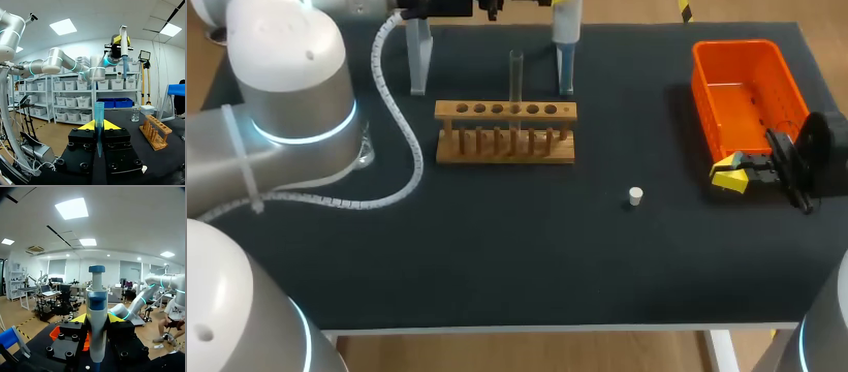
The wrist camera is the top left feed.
the point at (159, 42) distance from the point at (167, 102) (m): 2.16
distance the point at (70, 119) to the point at (41, 97) (m): 1.57
less depth (the point at (41, 97) vs the point at (70, 119)): point at (70, 119)
depth to the point at (167, 102) (m): 2.14
